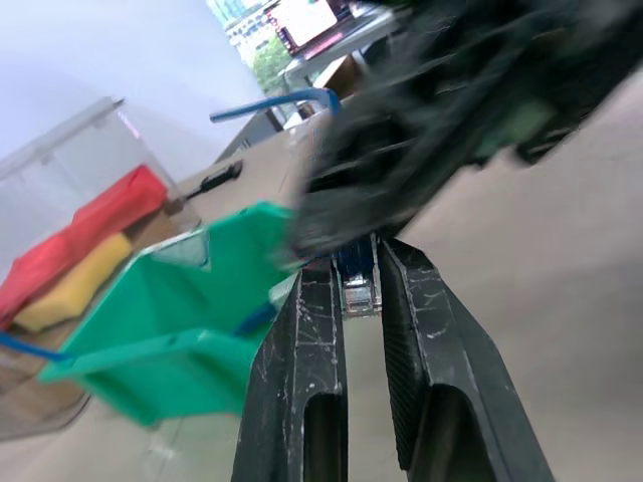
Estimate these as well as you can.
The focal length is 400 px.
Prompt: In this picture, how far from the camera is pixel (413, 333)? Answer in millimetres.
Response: 64

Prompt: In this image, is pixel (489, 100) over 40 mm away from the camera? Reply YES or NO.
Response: YES

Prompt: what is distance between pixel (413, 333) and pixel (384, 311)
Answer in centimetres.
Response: 1.8

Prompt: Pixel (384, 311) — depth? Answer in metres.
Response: 0.082

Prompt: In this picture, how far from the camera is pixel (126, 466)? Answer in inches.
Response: 9.9

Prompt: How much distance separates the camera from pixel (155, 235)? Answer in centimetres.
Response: 45.2

